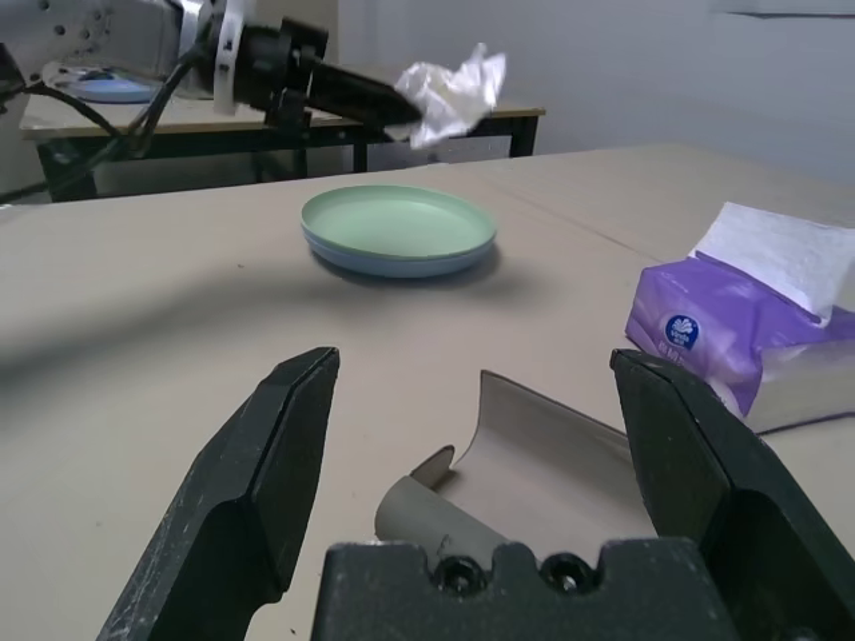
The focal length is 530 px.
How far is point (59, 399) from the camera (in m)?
0.294
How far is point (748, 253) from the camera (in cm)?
35.2
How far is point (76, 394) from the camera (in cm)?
29.8
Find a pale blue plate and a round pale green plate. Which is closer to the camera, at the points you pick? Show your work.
Pale blue plate: at (402, 265), depth ≈ 43.4 cm
Round pale green plate: at (402, 221), depth ≈ 55.9 cm
Depths: 43.4 < 55.9
Closer: pale blue plate
